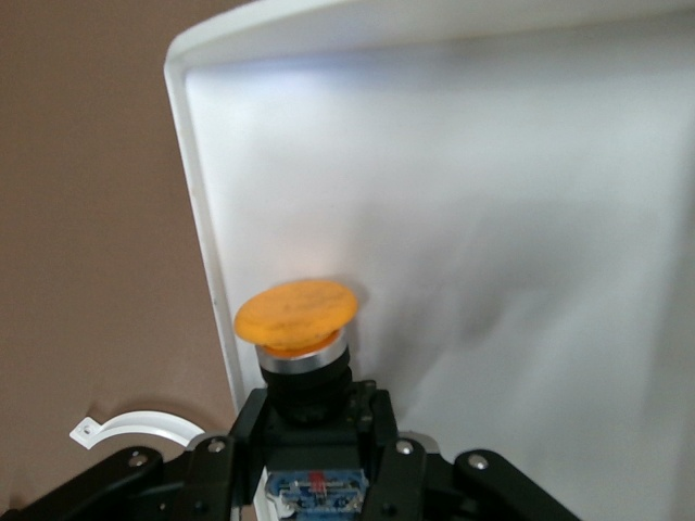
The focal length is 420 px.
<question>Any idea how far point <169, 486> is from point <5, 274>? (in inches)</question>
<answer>15.8 in</answer>
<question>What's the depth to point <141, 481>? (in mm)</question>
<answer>104 mm</answer>
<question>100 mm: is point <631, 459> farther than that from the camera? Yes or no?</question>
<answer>yes</answer>
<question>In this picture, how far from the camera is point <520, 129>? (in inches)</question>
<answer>5.5 in</answer>
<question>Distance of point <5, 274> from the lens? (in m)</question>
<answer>0.393 m</answer>
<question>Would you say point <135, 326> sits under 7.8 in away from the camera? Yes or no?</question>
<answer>no</answer>
